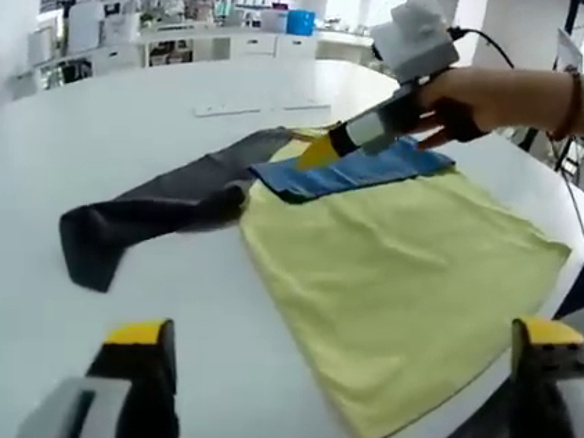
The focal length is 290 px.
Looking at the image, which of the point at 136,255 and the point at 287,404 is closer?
the point at 287,404

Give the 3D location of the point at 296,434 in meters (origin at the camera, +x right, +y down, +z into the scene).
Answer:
(-0.003, 0.134, 0.148)

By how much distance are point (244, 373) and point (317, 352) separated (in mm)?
54

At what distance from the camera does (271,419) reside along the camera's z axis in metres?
0.156

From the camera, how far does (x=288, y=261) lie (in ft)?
0.860

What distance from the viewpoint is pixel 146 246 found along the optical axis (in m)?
0.263

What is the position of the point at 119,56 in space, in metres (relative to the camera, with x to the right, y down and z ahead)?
(-1.316, -1.128, 1.638)

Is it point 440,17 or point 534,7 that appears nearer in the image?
point 440,17

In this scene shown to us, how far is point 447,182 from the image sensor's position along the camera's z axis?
1.298 feet

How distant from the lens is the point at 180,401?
15.8 cm

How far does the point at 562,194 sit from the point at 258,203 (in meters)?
0.605

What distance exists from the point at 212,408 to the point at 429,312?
7.35 inches

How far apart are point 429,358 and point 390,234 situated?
5.61 inches

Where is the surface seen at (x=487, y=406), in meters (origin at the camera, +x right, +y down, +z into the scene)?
(0.137, 0.145, 0.150)

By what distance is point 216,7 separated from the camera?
4.192 meters

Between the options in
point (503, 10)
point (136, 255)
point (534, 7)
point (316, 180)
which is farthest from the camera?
point (503, 10)

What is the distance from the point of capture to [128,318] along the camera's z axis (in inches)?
7.92

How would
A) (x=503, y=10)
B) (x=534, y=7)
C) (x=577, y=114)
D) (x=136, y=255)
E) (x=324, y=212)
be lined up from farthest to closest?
(x=503, y=10), (x=534, y=7), (x=324, y=212), (x=136, y=255), (x=577, y=114)

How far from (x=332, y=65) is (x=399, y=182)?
2.846 ft

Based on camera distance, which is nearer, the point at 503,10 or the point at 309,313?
the point at 309,313

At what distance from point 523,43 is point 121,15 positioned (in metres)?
5.220

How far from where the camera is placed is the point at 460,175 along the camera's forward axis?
0.418 metres

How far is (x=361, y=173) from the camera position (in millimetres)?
387
